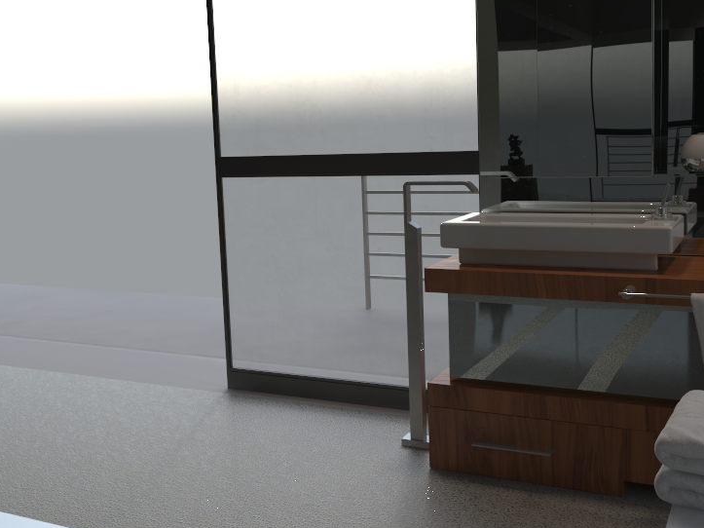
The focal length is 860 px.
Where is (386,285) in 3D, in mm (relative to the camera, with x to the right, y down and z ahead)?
(238, 152, 6071)

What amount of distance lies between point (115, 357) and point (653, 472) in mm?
3001

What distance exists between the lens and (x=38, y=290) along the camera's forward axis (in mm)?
6864

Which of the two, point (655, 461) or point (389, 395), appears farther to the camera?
point (389, 395)

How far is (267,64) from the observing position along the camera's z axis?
651 centimetres

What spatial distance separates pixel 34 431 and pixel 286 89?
3.59m

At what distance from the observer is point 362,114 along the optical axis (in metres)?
6.17

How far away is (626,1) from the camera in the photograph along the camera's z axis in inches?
116

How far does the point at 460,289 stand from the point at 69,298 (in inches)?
172

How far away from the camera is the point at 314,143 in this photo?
6400 mm

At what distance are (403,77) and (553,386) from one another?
11.8 ft

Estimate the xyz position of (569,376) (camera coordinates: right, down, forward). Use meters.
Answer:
(0.70, 0.36, 2.83)

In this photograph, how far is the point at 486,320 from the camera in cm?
292

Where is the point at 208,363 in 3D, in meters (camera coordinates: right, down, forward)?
(-0.75, 0.52, 4.51)

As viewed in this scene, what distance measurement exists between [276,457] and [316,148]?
11.7ft

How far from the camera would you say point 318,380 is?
12.6 feet

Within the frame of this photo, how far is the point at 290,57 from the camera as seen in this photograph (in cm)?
643

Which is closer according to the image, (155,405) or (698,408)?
(698,408)

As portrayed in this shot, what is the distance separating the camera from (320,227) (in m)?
6.33

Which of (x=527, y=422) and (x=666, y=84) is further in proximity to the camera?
(x=666, y=84)

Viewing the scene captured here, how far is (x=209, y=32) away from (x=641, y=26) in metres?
1.85

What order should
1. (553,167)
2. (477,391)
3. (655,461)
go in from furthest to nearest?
(553,167)
(477,391)
(655,461)

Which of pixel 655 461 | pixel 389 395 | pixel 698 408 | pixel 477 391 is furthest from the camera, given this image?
pixel 389 395
